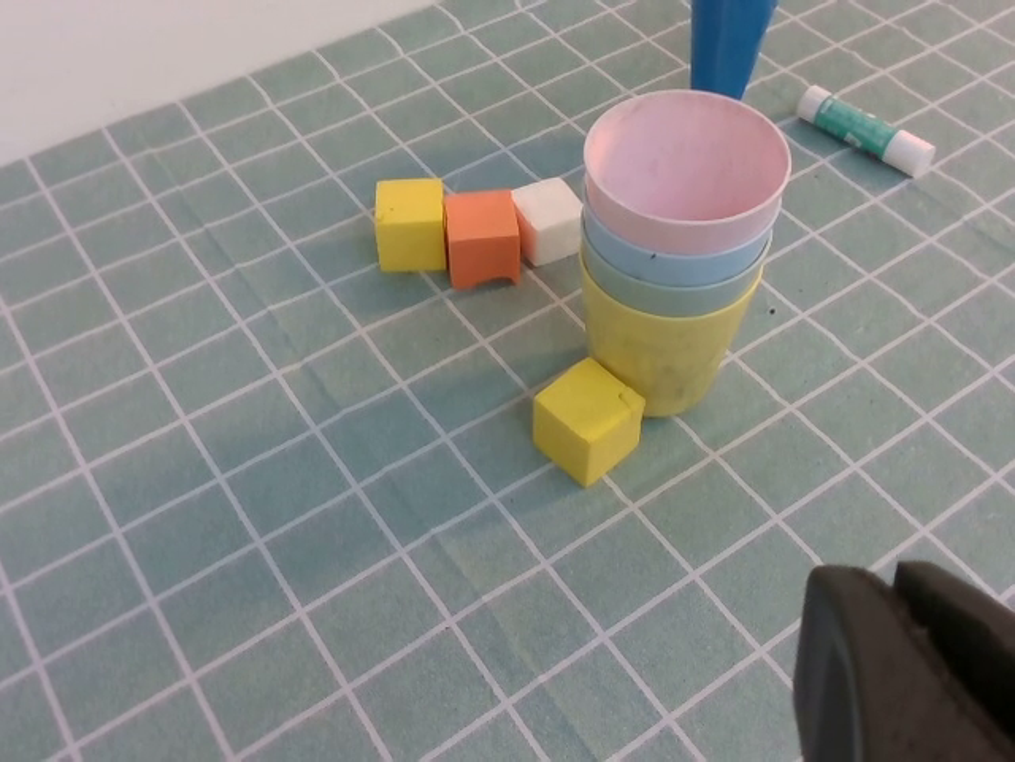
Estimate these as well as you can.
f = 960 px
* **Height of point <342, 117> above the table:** 0 mm
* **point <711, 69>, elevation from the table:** 65 mm
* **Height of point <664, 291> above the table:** 102 mm
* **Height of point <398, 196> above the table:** 37 mm
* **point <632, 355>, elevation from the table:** 58 mm
